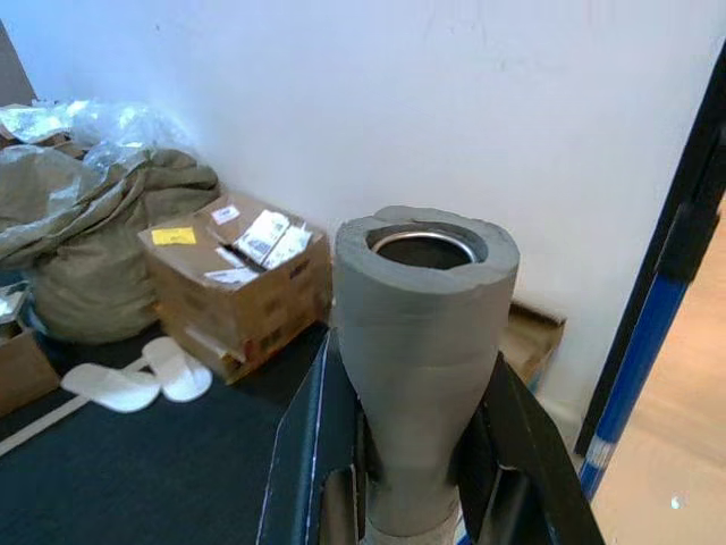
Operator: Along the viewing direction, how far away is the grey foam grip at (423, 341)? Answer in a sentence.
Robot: The range from the camera to the grey foam grip at (423, 341) is 6.0 cm.
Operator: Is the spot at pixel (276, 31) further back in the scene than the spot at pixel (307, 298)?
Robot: nope
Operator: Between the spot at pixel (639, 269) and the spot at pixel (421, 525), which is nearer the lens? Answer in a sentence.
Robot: The nearer to the camera, of the spot at pixel (421, 525) and the spot at pixel (639, 269), is the spot at pixel (421, 525).
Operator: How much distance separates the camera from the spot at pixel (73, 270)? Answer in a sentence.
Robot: The z-distance from the camera to the spot at pixel (73, 270) is 103.7 cm.
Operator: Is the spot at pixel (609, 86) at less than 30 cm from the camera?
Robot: nope
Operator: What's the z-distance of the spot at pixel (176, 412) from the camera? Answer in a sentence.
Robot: Seen from the camera, the spot at pixel (176, 412) lies at a depth of 100.2 cm.
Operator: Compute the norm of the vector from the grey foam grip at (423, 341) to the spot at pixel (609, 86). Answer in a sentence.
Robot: A string stretched from the grey foam grip at (423, 341) to the spot at pixel (609, 86) would measure 66.3 cm.
